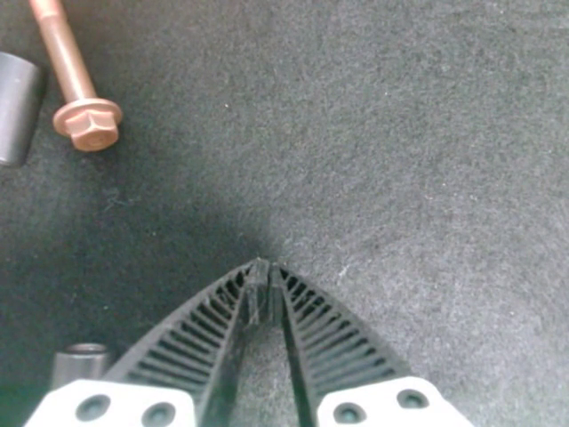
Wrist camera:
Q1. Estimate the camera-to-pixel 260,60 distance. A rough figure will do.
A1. about 15 cm

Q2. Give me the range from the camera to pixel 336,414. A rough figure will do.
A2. about 8 cm

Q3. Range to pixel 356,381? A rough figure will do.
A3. about 8 cm

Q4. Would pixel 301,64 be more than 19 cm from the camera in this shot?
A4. no

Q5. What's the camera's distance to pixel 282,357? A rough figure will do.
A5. about 13 cm

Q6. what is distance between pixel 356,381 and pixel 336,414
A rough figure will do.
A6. about 1 cm

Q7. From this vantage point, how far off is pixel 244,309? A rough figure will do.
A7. about 11 cm

